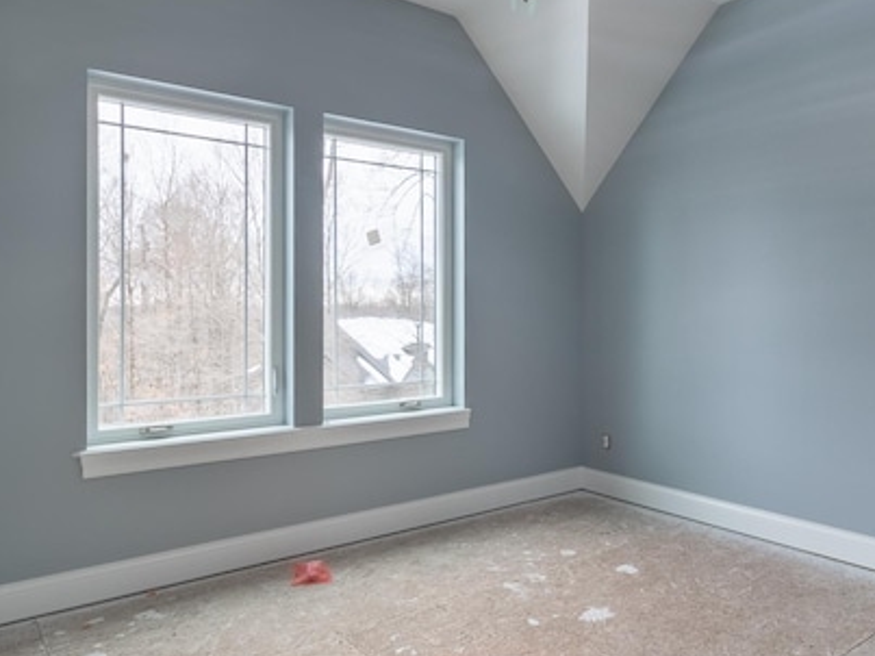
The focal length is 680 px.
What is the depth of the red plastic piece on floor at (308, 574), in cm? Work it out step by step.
Opposite edges: (291, 575), (331, 571)
True span: about 17.4 cm
Span in pixels = sqrt((331 - 291)^2 + (575 - 571)^2) = 40 px
Distance = focal length * true span / span in pixels = 680 * 17.4 / 40 = 295.8 cm
